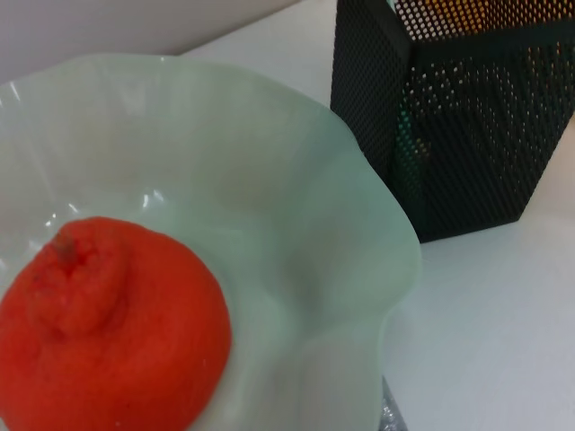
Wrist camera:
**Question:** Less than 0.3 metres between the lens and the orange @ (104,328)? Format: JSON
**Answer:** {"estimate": true}

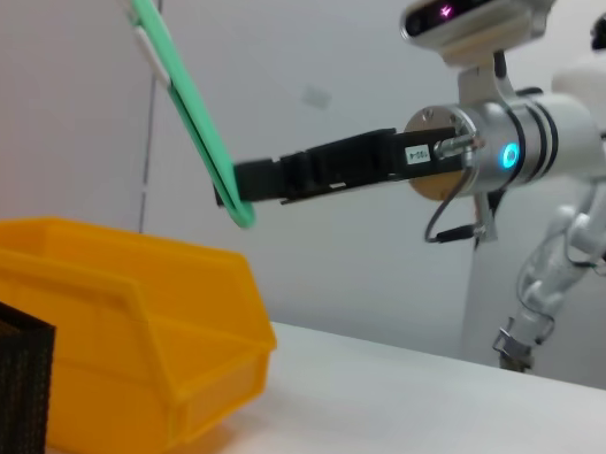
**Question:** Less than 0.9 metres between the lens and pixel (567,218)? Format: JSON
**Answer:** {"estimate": false}

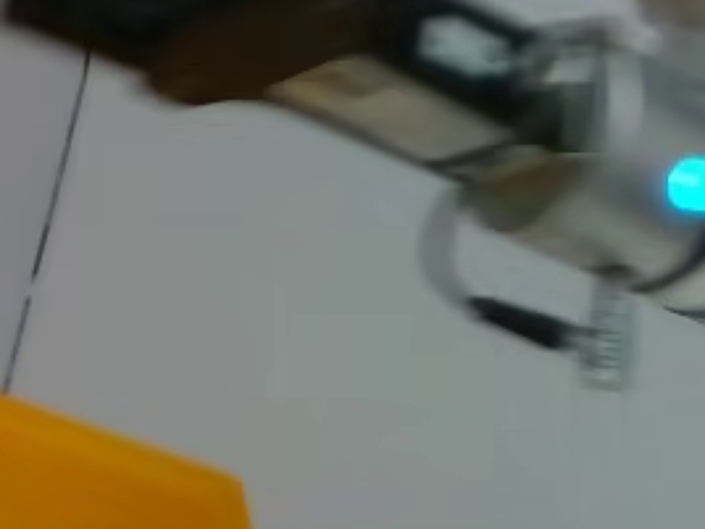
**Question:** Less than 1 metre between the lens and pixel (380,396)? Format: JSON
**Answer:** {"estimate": true}

